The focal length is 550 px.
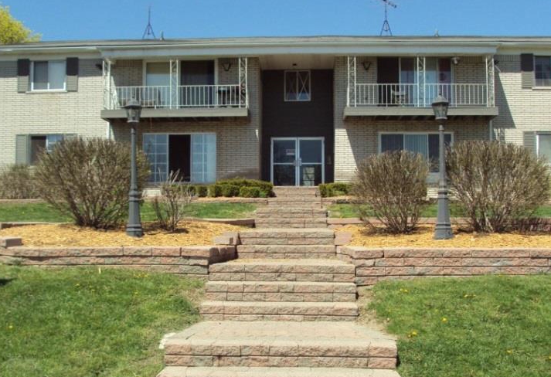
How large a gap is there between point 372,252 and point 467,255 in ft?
4.16

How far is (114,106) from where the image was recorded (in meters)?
19.8

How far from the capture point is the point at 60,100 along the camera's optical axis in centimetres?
2063

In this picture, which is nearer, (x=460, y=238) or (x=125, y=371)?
(x=125, y=371)

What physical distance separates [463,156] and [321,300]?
12.3ft

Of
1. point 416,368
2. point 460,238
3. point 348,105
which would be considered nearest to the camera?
point 416,368

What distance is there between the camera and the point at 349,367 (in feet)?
16.7

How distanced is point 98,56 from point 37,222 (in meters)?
12.1

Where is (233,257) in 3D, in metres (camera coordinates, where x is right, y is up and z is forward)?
(-0.62, -1.03, 8.15)

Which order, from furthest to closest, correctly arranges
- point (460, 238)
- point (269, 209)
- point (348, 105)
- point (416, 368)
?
point (348, 105), point (269, 209), point (460, 238), point (416, 368)

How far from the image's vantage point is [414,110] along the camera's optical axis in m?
18.1

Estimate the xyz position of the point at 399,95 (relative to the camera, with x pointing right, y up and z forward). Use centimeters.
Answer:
(437, 329, 1942)

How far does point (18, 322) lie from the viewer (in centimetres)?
585

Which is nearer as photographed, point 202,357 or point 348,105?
point 202,357

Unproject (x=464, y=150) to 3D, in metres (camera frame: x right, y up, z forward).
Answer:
(3.07, 0.62, 8.84)

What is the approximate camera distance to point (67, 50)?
20401mm

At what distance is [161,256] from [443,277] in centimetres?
381

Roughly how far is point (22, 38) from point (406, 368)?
36.3m

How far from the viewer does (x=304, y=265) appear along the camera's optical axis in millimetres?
7137

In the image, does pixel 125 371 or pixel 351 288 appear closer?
pixel 125 371

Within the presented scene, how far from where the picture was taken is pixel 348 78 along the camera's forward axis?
61.4 ft

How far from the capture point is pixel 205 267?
24.3 feet

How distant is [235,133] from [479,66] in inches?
354
